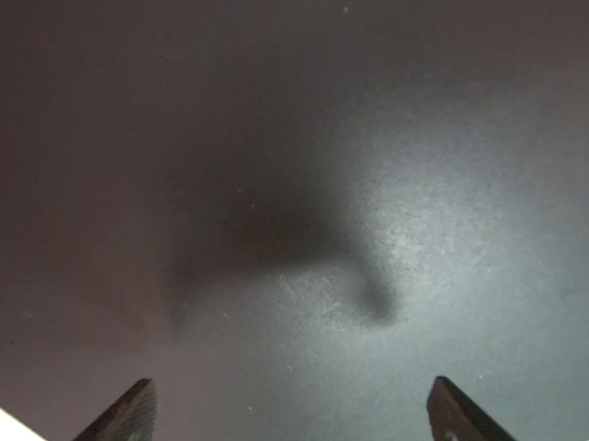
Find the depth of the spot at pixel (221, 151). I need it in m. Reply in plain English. The spot at pixel (221, 151) lies at roughly 0.083 m from the camera.
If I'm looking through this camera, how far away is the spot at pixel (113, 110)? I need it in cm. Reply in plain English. The spot at pixel (113, 110) sits 7.6 cm from the camera.
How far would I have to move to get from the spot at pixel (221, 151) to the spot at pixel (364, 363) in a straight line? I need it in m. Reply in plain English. The direct distance between the spot at pixel (221, 151) and the spot at pixel (364, 363) works out to 0.096 m.
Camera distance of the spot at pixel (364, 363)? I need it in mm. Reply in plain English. The z-distance from the camera to the spot at pixel (364, 363) is 120 mm.
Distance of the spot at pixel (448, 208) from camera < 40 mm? no
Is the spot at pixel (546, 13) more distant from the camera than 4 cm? yes
